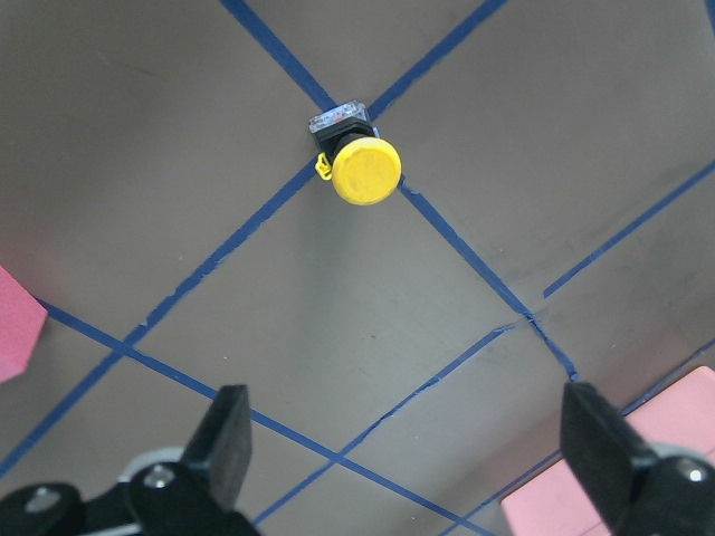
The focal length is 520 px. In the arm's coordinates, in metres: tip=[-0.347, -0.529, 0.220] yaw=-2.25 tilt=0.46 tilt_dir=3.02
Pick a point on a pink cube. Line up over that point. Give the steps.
Pink cube: pixel (24, 315)
Where the gripper would land: (302, 141)
Error right in the picture: about -0.192 m
Error up in the picture: about -0.088 m
Picture right, in the arm's axes = (cos(yaw), sin(yaw)) = (cos(-2.25), sin(-2.25)) = (-0.628, -0.778)
Picture up, in the arm's axes = (-sin(yaw), cos(yaw)) = (0.778, -0.628)
Move = error right * picture right + error up * picture up = -0.192 * (-0.628, -0.778) + (-0.088) * (0.778, -0.628) = (0.052, 0.205) m
Target = tip + move = (-0.347, -0.529) + (0.052, 0.205) = (-0.295, -0.324) m
Length of the move = sqrt(0.052^2 + 0.205^2) = 0.211 m
Lined up to begin with (within 0.02 m)? 0.211 >= 0.02, so no
